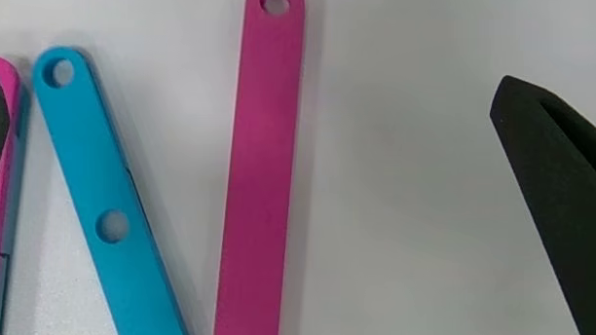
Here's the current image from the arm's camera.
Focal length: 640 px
Q: Taking 20 cm as the threshold, is the spot at (585, 216) beyond it from the camera?
1) Yes 2) No
A: 2
Q: How far back from the lens is the spot at (65, 170)?
1) 18.2 cm 2) 40.0 cm
A: 1
Q: What's the as-the-crow-flies distance from the spot at (408, 247) to the spot at (549, 156)?
1) 3.7 cm 2) 7.6 cm
A: 2
